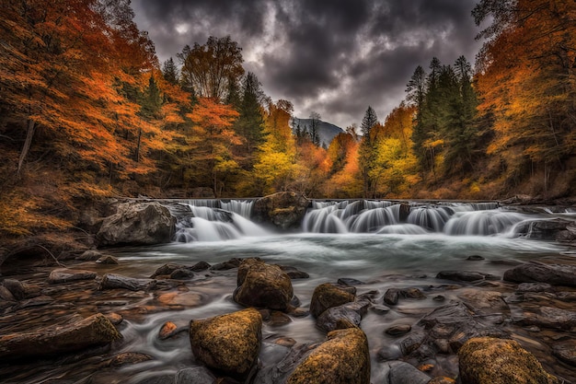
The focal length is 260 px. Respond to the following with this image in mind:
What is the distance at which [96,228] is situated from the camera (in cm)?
1048

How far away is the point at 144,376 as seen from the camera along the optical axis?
8.61 feet

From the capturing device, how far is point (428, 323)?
3.37 m

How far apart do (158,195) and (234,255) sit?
55.3 feet

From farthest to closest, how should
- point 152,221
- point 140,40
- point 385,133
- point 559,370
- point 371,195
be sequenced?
point 385,133
point 371,195
point 140,40
point 152,221
point 559,370

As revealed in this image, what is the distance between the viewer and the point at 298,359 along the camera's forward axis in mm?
2623

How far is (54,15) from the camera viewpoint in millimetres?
7434

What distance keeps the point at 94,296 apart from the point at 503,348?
18.8 ft

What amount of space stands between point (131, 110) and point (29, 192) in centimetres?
710

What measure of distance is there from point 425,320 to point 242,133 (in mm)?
28100

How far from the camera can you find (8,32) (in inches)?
263

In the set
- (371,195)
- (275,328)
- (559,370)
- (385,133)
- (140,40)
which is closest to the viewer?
(559,370)

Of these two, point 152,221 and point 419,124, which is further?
point 419,124

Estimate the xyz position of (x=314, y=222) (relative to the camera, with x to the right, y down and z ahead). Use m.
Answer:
(1.65, 1.91, 16.52)

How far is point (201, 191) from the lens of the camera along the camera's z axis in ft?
89.4

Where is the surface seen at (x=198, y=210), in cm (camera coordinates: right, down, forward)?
(-503, 103, 1475)

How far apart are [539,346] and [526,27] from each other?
42.4ft

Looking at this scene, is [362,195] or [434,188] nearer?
[434,188]

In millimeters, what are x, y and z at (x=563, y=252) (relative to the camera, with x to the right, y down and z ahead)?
(8321, 1834, 7938)

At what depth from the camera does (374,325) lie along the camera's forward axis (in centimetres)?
365

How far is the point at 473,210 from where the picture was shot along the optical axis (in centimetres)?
1527

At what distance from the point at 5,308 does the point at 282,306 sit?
4.15 m

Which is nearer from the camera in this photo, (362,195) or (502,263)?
(502,263)
